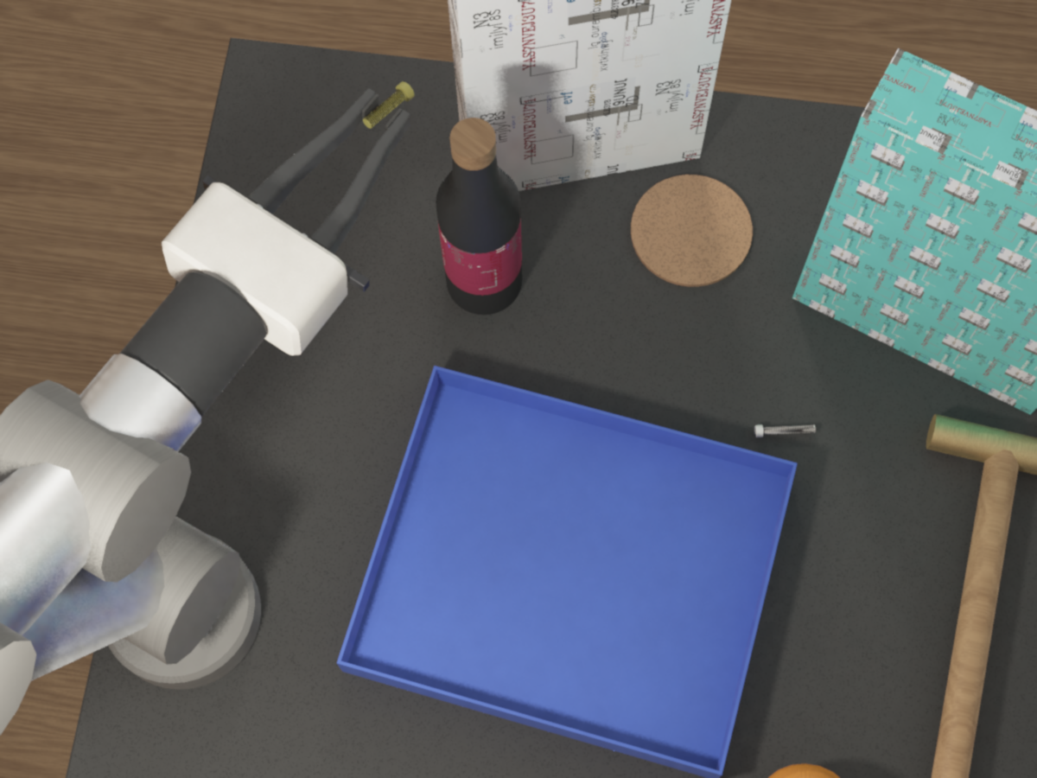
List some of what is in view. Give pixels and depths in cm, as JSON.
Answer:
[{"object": "bolt", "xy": [782, 430], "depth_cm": 121.4}]

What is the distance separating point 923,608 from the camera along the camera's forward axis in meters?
1.17

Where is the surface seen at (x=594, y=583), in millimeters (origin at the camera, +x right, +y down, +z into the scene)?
(56, 143, 1179)

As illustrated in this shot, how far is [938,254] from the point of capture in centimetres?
108.4

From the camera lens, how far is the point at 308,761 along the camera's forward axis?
1.14 m

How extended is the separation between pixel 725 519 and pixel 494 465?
0.18 m

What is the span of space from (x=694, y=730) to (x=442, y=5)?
1.26 metres

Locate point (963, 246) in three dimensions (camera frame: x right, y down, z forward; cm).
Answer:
(29.4, -9.4, 105.9)

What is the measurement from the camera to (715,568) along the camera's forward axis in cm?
118.2

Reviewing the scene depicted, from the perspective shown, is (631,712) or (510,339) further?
(510,339)

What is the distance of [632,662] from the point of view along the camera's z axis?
1159 millimetres

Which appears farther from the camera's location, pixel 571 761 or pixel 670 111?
pixel 670 111

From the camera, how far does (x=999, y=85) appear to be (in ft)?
6.80

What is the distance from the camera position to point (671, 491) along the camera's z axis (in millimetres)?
1202

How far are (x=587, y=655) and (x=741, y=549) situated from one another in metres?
0.14

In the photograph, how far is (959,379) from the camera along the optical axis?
1.23 m

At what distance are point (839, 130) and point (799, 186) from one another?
6.2 centimetres
